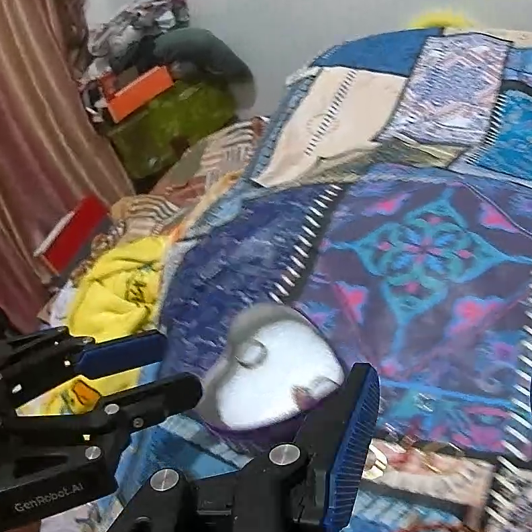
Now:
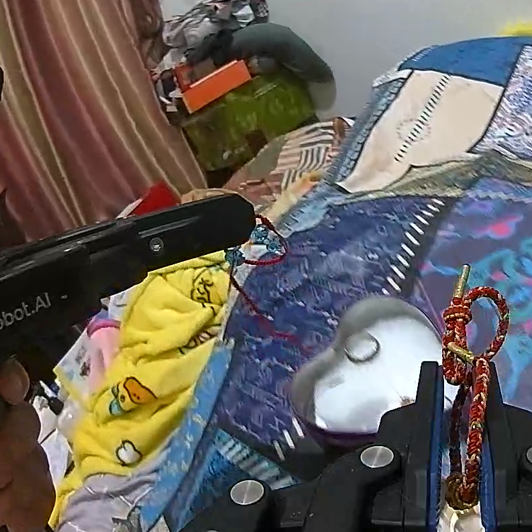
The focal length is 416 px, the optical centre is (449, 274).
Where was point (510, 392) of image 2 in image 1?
[399, 343]
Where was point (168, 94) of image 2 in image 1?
[94, 104]
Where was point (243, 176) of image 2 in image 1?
[168, 180]
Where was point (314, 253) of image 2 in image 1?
[230, 243]
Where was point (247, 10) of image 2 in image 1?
[168, 15]
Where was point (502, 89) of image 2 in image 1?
[405, 80]
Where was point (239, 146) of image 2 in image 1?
[164, 152]
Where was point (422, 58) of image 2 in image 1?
[331, 55]
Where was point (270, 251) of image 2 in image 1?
[193, 246]
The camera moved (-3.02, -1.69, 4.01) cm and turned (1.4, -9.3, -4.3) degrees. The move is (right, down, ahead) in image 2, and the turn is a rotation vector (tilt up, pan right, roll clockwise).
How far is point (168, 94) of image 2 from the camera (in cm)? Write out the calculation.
Match in image 1: (94, 104)
Lens distortion: too large to triangulate
Depth by eye ≈ 141.8 cm
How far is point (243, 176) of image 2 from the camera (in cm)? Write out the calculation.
Match in image 1: (168, 180)
Lens distortion: too large to triangulate
Depth by eye ≈ 113.9 cm
